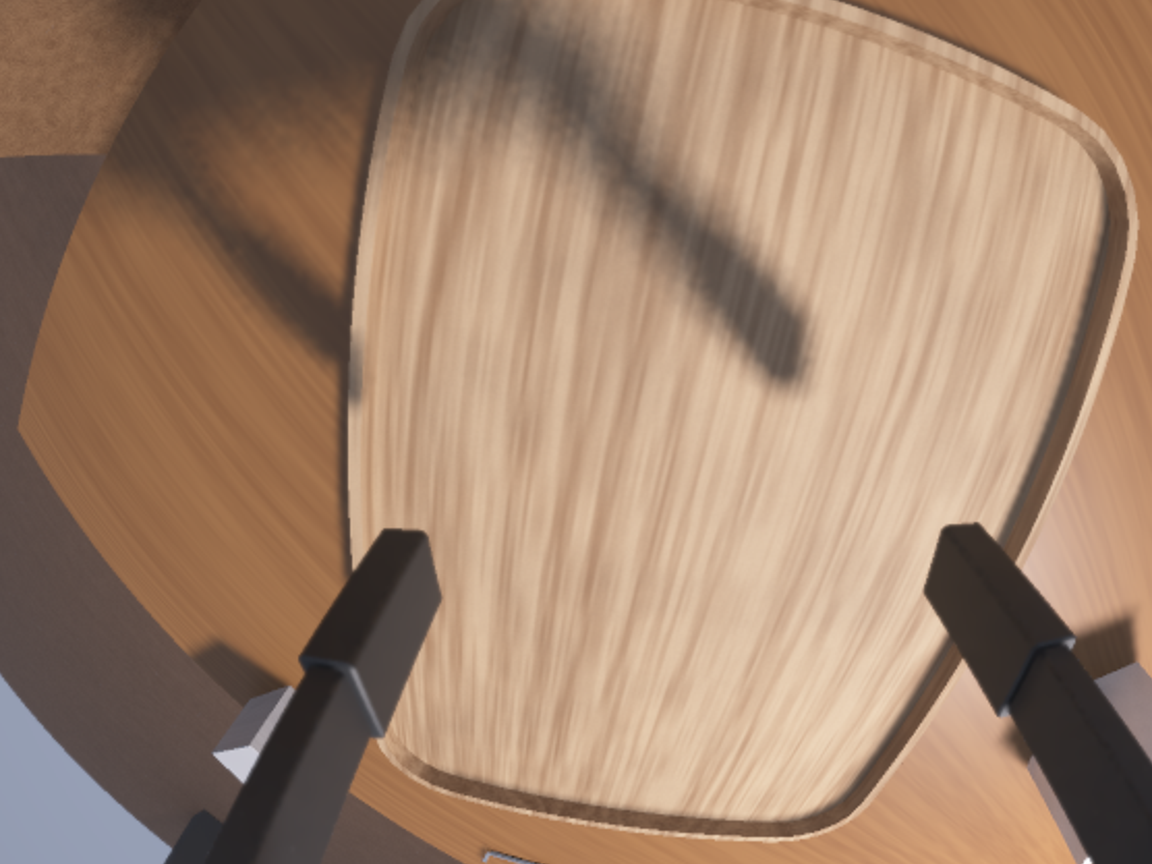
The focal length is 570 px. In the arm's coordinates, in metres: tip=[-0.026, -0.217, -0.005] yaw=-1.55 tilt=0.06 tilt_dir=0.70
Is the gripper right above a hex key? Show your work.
Hex key: pixel (516, 860)
Going straight down, the gripper lands at: (684, 468)
Gap right in the picture ≈ -0.080 m
Gap up in the picture ≈ -0.240 m
Picture right, in the arm's axes = (cos(yaw), sin(yaw)) = (cos(-1.55), sin(-1.55)) = (0.021, -1.000)
Picture up, in the arm's axes = (-sin(yaw), cos(yaw)) = (1.000, 0.021)
Move = gap right × picture right + gap up × picture up = -0.080 × (0.021, -1.000) + (-0.240) × (1.000, 0.021) = (-0.242, 0.075) m
New position = tip + move = (-0.026, -0.217) + (-0.242, 0.075) = (-0.268, -0.142) m
Length of the move = √((-0.242)² + 0.075²) = 0.253 m
Lined up (within 0.02 m)? 0.253 ≥ 0.02, so no
